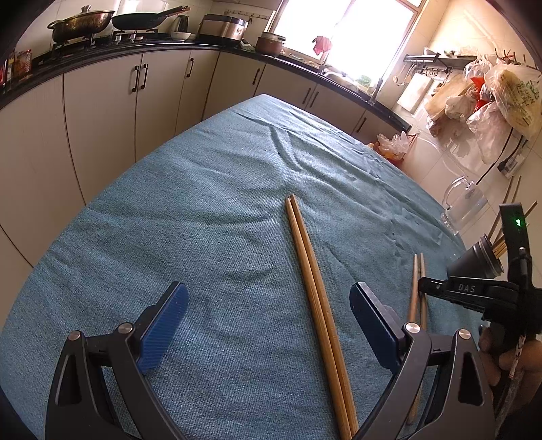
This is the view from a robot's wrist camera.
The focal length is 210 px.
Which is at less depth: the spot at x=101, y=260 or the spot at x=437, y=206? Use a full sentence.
Of the spot at x=101, y=260 and the spot at x=437, y=206, the camera is closer to the spot at x=101, y=260.
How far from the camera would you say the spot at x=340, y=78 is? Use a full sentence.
Seen from the camera, the spot at x=340, y=78 lies at a depth of 115.6cm.
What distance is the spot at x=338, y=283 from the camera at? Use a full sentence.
Seen from the camera, the spot at x=338, y=283 lies at a depth of 16.4cm.
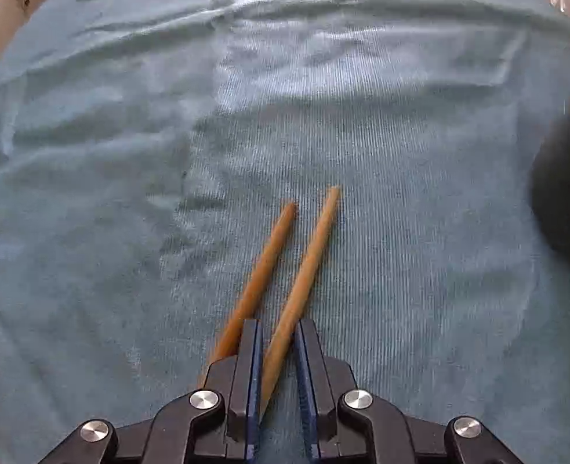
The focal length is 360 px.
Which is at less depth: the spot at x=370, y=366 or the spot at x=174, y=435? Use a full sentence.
Of the spot at x=370, y=366 and the spot at x=174, y=435, the camera is closer to the spot at x=174, y=435.
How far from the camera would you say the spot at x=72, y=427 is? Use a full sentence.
Seen from the camera, the spot at x=72, y=427 lies at a depth of 11.7cm.
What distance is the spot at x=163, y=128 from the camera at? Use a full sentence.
Seen from the camera, the spot at x=163, y=128 lies at a depth of 17.6cm.
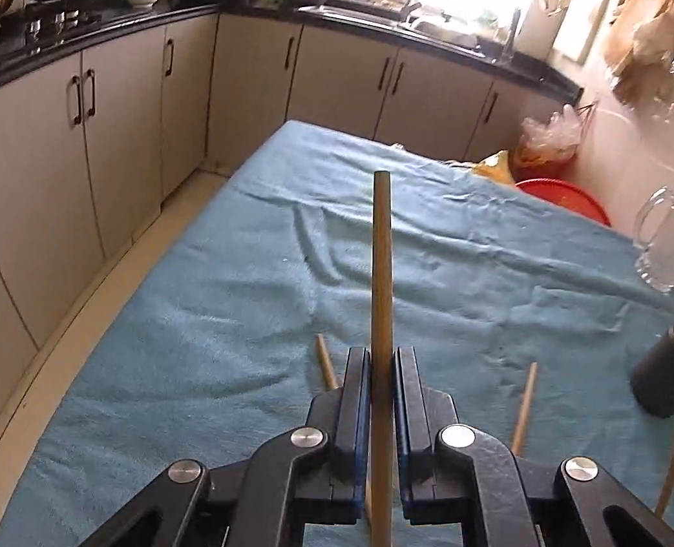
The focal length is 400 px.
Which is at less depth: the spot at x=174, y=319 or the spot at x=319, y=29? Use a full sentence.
Of the spot at x=174, y=319 and the spot at x=319, y=29, the camera is closer to the spot at x=174, y=319.
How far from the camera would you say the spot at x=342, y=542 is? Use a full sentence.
Seen from the camera, the spot at x=342, y=542 lies at a depth of 18.9cm.
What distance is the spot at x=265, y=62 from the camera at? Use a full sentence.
Seen from the camera, the spot at x=265, y=62 lies at a depth of 137.3cm.
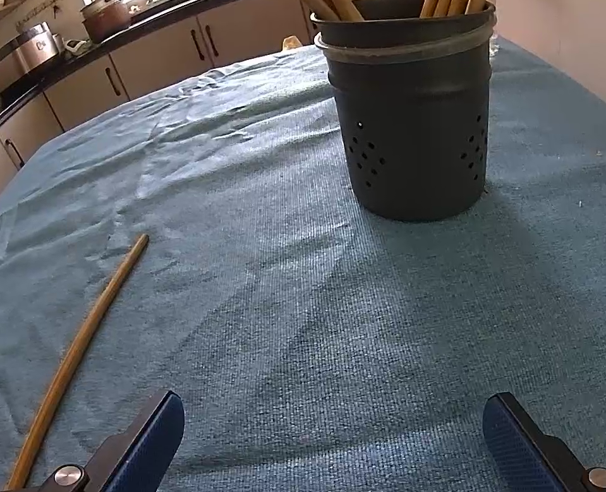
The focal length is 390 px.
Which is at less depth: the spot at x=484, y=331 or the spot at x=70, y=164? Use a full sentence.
Of the spot at x=484, y=331 and the spot at x=70, y=164, the camera is closer to the spot at x=484, y=331.
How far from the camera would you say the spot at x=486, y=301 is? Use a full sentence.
Seen from the camera, the spot at x=486, y=301 lies at a depth of 14.3cm.
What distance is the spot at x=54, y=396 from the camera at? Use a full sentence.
Seen from the camera, the spot at x=54, y=396 lies at a depth of 15.4cm.
